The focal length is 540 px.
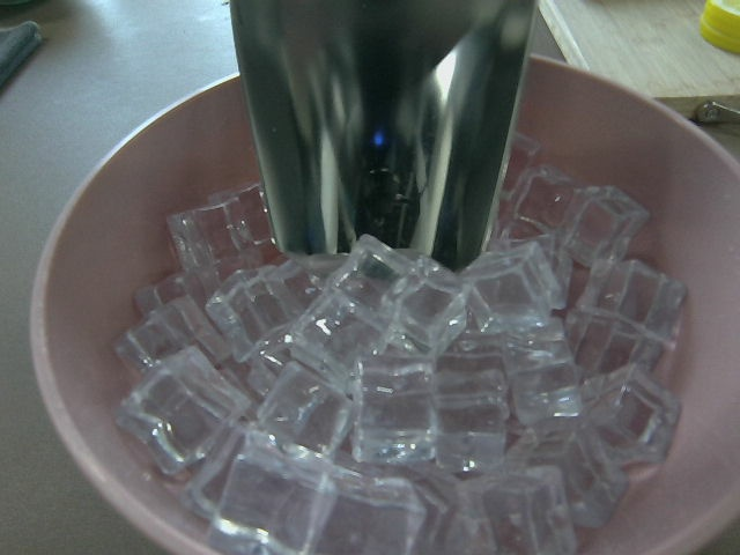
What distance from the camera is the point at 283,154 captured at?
192 millimetres

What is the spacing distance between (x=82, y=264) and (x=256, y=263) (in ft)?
0.236

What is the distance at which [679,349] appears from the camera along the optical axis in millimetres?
171

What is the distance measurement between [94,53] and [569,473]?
466mm

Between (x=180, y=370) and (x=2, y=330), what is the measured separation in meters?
0.150

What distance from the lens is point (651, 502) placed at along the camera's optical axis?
14.0 centimetres

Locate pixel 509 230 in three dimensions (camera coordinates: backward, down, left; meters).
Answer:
(-0.223, -0.021, -0.058)

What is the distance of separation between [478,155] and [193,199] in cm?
12.1

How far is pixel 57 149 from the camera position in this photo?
1.151 ft

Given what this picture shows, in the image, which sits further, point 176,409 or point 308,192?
point 308,192

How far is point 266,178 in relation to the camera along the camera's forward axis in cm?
20.6

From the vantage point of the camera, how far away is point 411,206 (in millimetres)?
193

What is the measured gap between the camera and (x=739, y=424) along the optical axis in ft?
0.445

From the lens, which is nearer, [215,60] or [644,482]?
[644,482]

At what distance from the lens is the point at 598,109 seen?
8.10 inches

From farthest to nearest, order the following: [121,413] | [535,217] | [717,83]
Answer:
[717,83] > [535,217] > [121,413]

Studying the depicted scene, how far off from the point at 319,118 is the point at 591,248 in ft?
0.380

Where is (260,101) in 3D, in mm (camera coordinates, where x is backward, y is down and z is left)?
(-187, -63, 38)

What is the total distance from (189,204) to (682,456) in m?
0.198

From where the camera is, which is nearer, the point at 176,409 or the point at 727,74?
the point at 176,409

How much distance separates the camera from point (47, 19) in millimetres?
482

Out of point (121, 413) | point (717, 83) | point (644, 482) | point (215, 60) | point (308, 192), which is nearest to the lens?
point (644, 482)

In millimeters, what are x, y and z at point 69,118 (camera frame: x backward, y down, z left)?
(-374, -113, 209)
